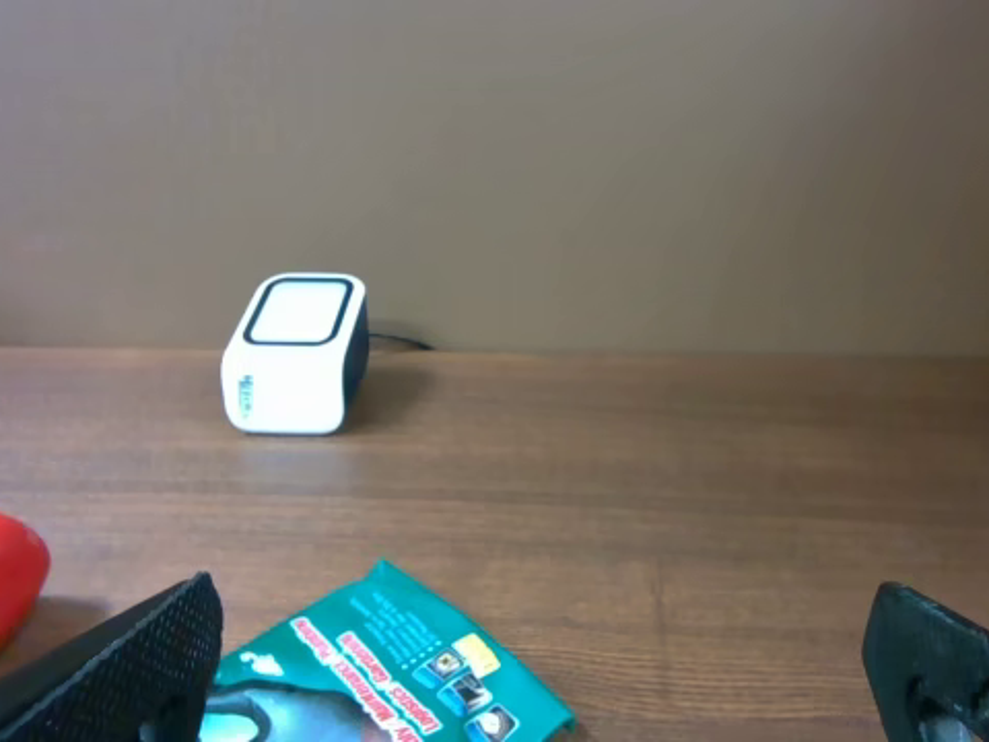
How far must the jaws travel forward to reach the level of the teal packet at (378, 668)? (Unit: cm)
Roughly 13.2 cm.
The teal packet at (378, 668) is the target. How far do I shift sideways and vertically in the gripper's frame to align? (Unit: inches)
2.8 in left and 6.4 in down.
